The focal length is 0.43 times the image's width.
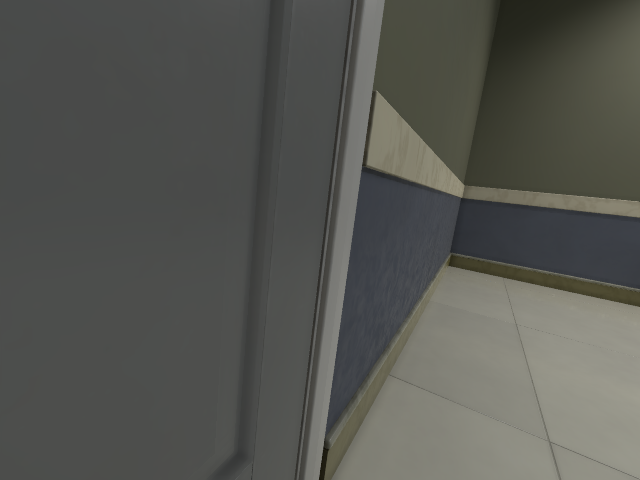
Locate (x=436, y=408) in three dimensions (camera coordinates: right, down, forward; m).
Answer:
(0.314, 0.454, 0.776)

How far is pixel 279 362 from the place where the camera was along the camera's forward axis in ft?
1.09

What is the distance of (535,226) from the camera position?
2.17 m

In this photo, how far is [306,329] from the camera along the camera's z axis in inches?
14.86

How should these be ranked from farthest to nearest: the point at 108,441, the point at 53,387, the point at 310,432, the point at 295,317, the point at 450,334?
the point at 450,334 → the point at 310,432 → the point at 295,317 → the point at 108,441 → the point at 53,387

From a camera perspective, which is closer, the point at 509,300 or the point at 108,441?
the point at 108,441

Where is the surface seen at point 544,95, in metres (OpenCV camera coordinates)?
(1.615, -1.040, 2.070)

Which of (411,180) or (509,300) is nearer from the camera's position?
(411,180)

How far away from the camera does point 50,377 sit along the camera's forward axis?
0.478 ft

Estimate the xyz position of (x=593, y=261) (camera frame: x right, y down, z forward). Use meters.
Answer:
(1.932, 0.152, 2.032)

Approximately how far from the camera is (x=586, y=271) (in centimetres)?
205.6

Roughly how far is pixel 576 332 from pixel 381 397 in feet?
4.02

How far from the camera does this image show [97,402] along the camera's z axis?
168 mm

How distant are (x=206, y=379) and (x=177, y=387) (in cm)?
2.8

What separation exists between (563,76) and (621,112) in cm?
43.0

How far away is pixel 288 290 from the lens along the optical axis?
12.61 inches

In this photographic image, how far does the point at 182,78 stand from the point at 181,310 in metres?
0.15

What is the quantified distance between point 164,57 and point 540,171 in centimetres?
264.0

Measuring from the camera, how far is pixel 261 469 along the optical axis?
0.34 m

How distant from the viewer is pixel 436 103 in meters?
0.82

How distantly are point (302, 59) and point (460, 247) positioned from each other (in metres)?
2.50

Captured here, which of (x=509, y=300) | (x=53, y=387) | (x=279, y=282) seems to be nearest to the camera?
(x=53, y=387)

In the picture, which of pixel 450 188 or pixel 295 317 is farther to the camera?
pixel 450 188
